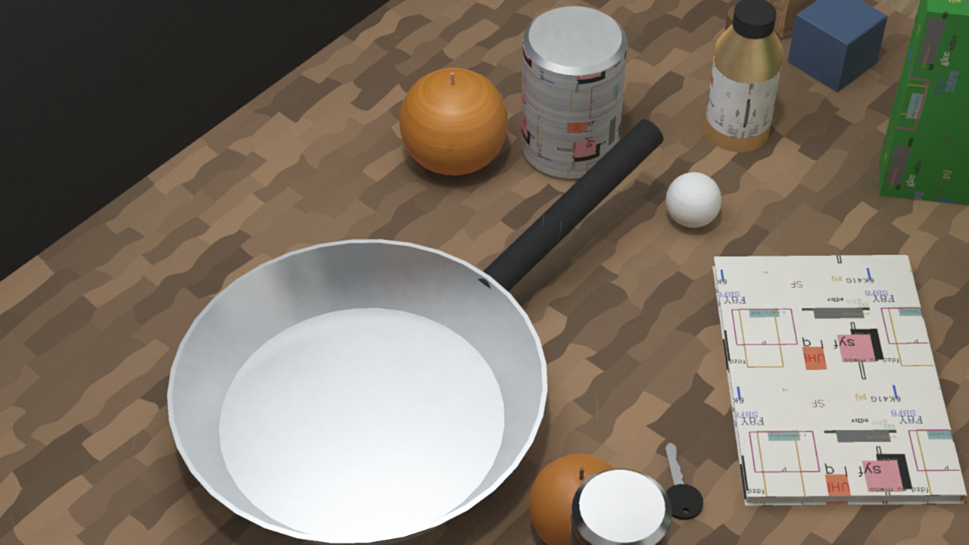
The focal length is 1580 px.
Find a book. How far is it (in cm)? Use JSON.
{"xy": [833, 383], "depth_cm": 104.2}
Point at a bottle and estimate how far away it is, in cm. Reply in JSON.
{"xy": [744, 79], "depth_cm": 114.5}
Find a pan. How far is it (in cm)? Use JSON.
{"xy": [372, 378], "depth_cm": 105.5}
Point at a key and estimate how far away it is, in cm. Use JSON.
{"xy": [681, 490], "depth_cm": 99.6}
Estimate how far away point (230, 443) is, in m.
1.021
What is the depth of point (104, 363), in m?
1.070
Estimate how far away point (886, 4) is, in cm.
250.7
